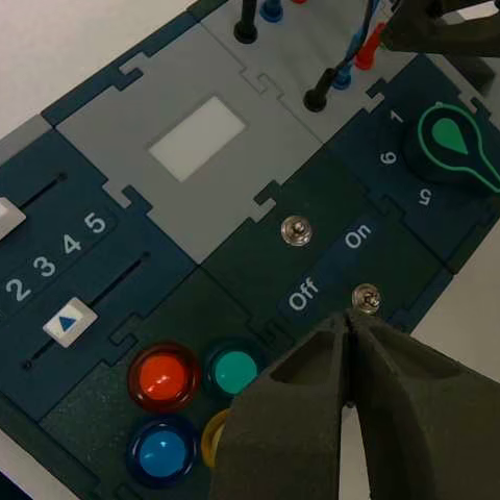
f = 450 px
> I want to know how far the round buttons @ (x=161, y=376) is from the camera. (Unit: cm) Just the number.
20.8
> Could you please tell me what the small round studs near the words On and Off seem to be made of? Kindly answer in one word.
Metal
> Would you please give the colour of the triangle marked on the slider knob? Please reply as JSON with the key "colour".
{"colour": "blue"}
> From this photo, how wide is the round buttons @ (x=161, y=376)? (Unit: cm) Just the number.
3.2
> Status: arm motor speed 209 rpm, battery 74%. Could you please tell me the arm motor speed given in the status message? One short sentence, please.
The arm motor speed is 209 rpm.
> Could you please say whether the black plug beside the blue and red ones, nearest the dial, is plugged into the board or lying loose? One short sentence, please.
The black plug is plugged into the board.
